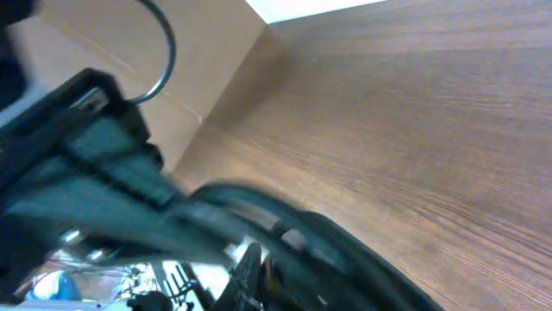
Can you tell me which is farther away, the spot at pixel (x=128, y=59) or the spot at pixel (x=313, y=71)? I think the spot at pixel (x=128, y=59).
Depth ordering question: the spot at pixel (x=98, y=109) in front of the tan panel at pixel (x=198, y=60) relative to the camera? yes
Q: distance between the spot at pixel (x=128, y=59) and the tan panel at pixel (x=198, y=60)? Best guess: 20.7 centimetres.
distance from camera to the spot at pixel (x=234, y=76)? 98.3 centimetres or so.
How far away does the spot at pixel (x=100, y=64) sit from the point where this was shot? About 76.3 centimetres.
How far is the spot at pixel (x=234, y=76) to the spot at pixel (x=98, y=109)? Approximately 88.1 centimetres.
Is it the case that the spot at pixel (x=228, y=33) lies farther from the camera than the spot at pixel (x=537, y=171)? yes
